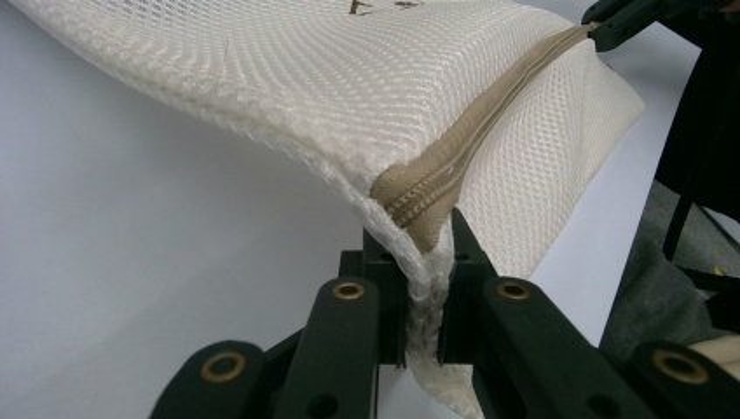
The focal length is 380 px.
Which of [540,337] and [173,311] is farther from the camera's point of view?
[173,311]

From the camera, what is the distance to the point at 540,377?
0.05 meters

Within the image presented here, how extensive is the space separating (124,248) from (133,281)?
0.01m

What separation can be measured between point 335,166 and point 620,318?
25.1 cm

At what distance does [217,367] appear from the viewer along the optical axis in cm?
5.5

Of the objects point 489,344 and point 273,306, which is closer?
point 489,344

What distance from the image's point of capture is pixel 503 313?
0.205 feet

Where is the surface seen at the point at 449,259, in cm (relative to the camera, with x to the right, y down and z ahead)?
(1.6, 1.0, 7.9)

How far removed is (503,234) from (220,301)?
0.347 feet

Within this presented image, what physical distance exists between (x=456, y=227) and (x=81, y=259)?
0.12m

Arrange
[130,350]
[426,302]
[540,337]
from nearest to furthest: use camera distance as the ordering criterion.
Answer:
1. [540,337]
2. [426,302]
3. [130,350]

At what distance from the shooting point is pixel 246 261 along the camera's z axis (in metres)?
0.14

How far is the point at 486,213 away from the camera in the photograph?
14.8 centimetres

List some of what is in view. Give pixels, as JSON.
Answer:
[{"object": "tan zipper", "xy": [454, 157]}, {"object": "mesh bag", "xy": [330, 77]}]

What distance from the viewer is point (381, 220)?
80 millimetres

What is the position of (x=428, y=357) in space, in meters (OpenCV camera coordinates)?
(0.013, 0.033, 0.086)

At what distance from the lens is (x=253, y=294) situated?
12.9cm

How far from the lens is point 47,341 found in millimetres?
106
